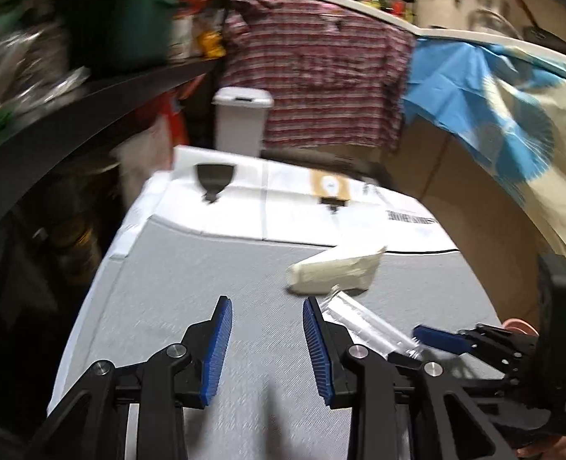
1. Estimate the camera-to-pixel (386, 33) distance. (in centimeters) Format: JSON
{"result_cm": 77.3}
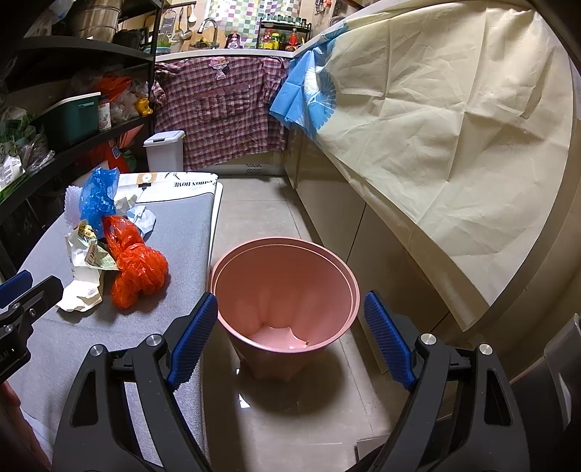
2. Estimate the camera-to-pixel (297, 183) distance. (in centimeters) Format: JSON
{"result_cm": 104.8}
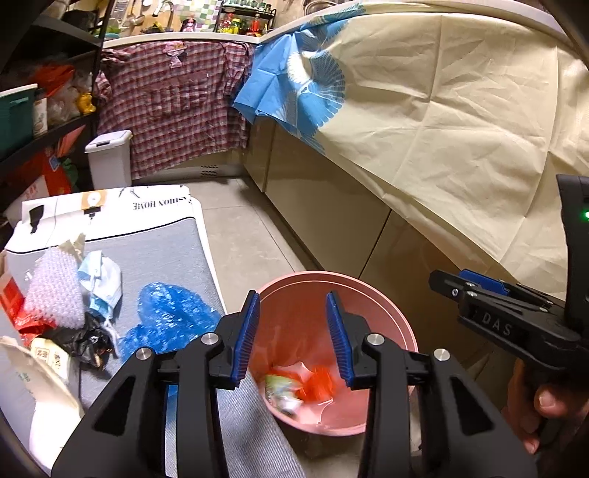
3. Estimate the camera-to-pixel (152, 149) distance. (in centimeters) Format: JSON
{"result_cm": 89.3}
